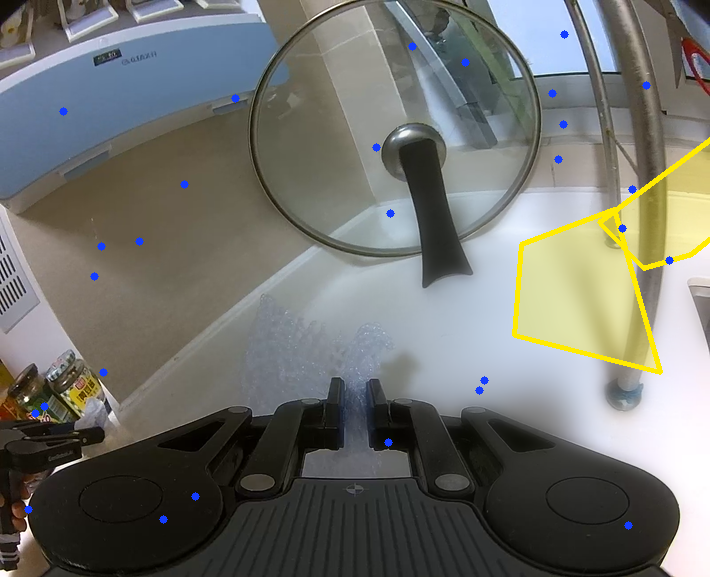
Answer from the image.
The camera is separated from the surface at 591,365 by 193 mm.
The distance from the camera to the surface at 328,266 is 435 mm.
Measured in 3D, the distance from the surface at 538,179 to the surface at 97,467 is 471 mm.
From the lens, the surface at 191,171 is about 289 mm away.
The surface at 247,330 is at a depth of 345 mm.
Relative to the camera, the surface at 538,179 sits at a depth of 356 mm.
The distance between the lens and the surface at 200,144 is 291 mm.
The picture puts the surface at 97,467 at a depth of 49 mm.
